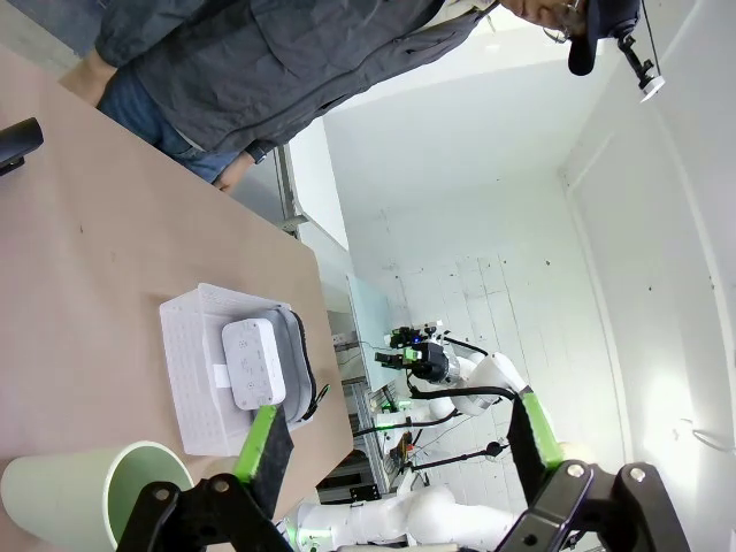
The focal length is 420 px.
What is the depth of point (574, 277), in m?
3.431
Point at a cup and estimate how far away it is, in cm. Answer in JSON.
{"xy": [73, 499], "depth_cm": 16.6}
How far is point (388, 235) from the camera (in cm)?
384.0
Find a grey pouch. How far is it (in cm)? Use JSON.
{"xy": [303, 399], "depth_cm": 63.5}
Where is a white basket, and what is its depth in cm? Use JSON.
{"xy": [213, 426], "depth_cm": 44.2}
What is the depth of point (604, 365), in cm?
326.0
